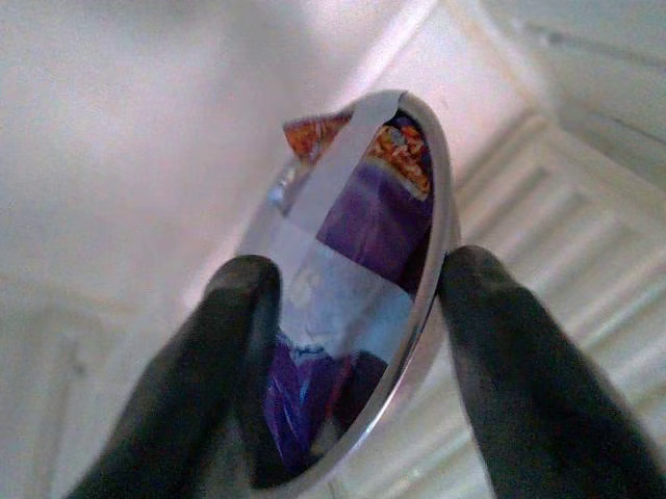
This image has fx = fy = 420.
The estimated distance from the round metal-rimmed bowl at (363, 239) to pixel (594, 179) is 18.5cm.
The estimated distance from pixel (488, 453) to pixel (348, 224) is 7.7cm.
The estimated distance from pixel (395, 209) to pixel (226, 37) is 14.1cm.
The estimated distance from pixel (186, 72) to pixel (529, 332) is 20.3cm.
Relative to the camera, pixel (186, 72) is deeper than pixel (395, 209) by 8.5cm.
